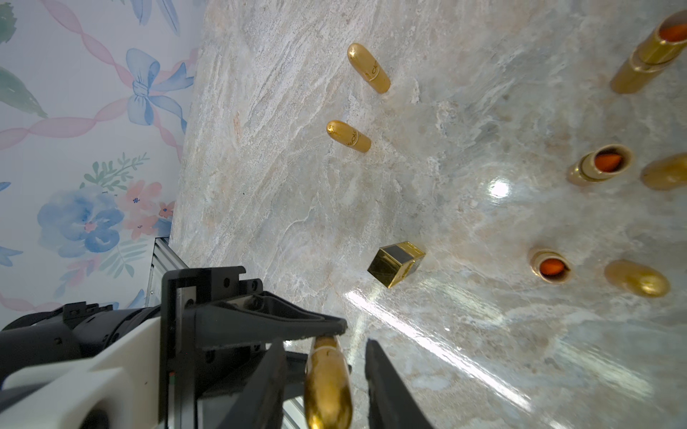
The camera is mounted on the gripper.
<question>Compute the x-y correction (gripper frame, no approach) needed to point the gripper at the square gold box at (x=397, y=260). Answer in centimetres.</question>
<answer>Right by 5.3 centimetres, down by 2.8 centimetres</answer>
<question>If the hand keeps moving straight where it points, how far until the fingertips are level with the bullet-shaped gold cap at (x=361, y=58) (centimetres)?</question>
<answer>Approx. 19.6 centimetres</answer>
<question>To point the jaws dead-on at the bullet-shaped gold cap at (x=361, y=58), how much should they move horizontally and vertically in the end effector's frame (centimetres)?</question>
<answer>Right by 2.8 centimetres, up by 10.9 centimetres</answer>
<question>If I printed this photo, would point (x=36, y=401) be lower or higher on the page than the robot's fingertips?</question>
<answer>Lower</answer>
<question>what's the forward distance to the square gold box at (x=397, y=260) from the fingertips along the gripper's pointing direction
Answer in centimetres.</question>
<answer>Approx. 9.4 centimetres</answer>
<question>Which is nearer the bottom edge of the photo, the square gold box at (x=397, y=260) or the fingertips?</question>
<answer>The fingertips</answer>
